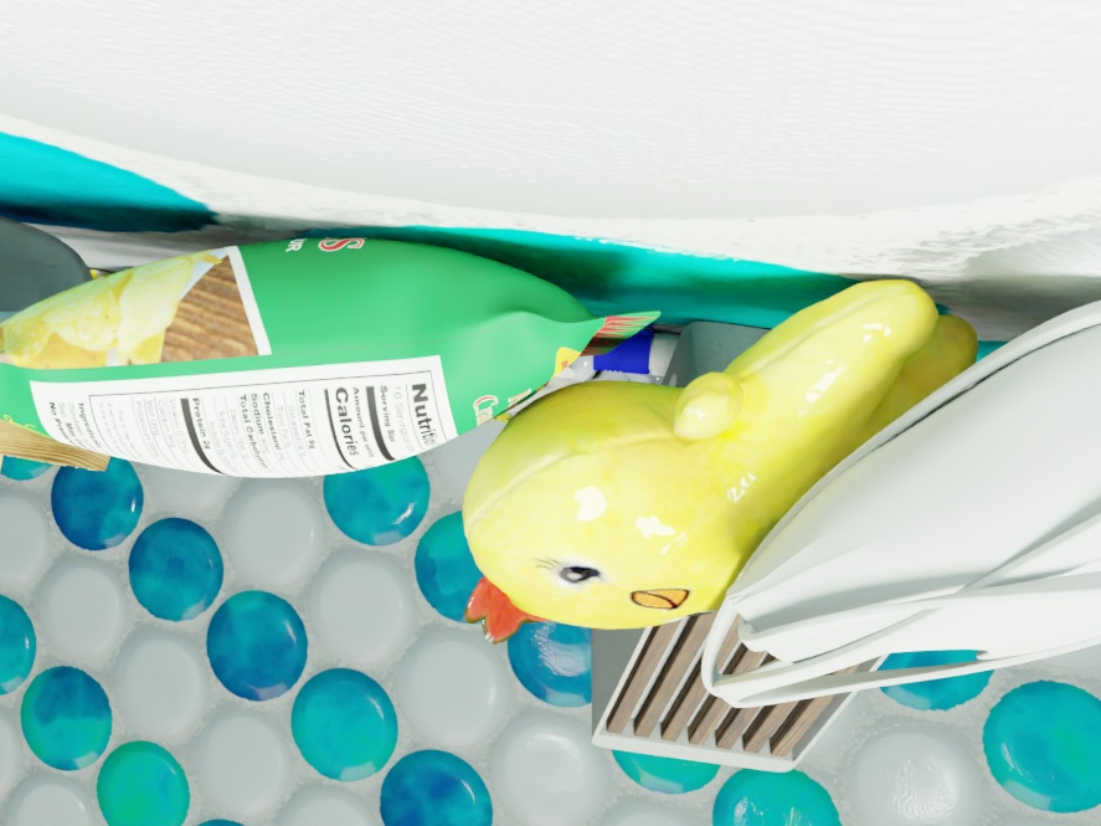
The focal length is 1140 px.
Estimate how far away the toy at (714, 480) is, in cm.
41.4
